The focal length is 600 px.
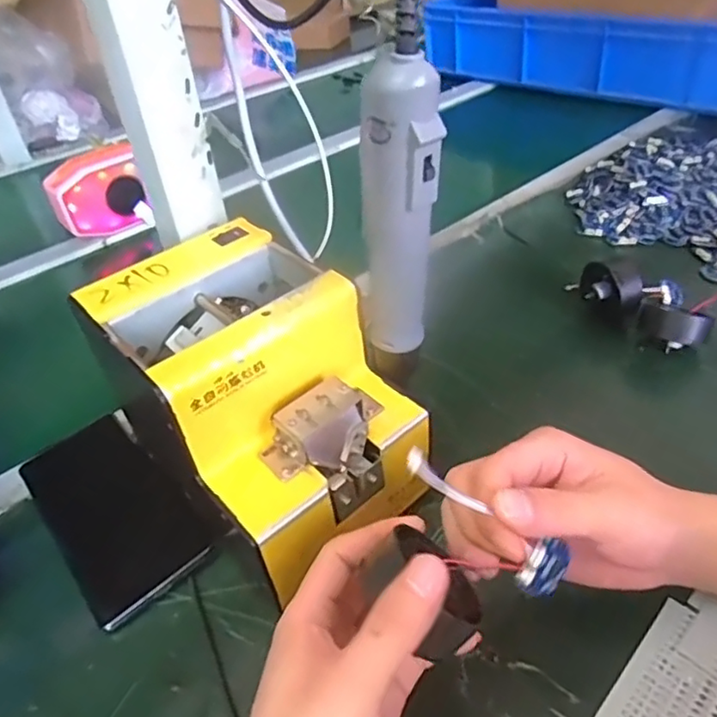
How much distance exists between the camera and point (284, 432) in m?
0.324

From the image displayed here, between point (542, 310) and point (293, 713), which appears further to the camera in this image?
point (542, 310)

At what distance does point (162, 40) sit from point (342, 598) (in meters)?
0.327

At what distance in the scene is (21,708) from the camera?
0.329 meters

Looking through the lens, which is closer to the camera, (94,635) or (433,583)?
(433,583)

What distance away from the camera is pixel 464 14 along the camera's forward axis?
1.020m

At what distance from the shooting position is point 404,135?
0.877ft

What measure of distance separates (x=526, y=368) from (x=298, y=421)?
0.249m

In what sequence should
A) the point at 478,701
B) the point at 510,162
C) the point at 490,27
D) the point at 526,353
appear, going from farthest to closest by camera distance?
the point at 510,162, the point at 490,27, the point at 526,353, the point at 478,701

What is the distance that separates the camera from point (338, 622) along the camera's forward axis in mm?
257

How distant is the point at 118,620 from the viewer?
355mm

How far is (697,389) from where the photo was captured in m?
0.459

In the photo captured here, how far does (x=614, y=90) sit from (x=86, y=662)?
0.999 metres

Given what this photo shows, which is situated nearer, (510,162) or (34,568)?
(34,568)

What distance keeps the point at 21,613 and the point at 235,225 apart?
0.272m

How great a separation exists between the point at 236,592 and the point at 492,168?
98.3 cm

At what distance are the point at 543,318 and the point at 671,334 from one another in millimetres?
113

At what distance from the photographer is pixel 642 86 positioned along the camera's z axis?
906 mm

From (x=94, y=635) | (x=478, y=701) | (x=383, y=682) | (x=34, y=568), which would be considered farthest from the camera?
(x=34, y=568)

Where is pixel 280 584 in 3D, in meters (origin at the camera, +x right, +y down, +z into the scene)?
(-0.043, 0.127, 0.341)

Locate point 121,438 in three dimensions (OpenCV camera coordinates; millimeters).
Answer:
(-173, 58, 444)

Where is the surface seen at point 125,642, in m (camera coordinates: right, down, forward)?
(-0.132, 0.161, 0.349)

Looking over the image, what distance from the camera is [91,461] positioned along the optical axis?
0.435 meters
